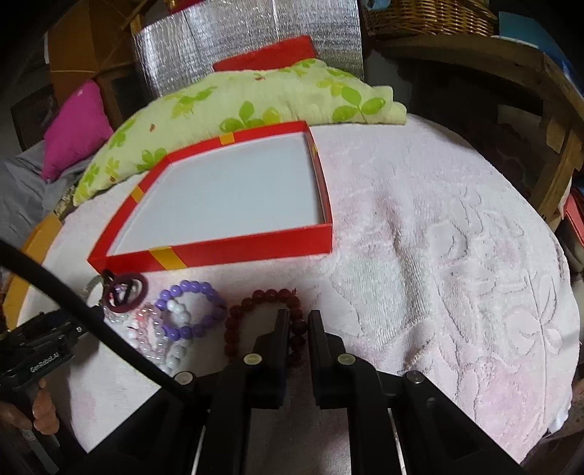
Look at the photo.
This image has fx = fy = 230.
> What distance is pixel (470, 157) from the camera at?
Around 0.287 m.
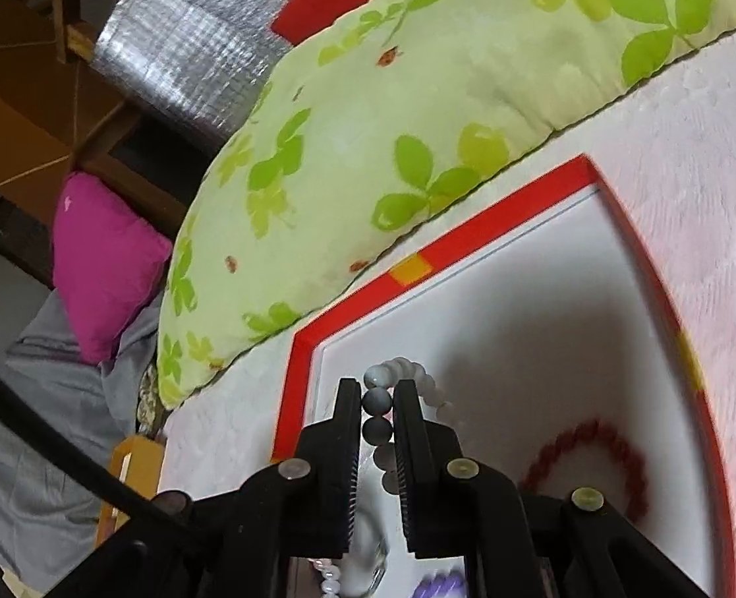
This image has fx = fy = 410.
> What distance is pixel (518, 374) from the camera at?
Around 0.195 m.
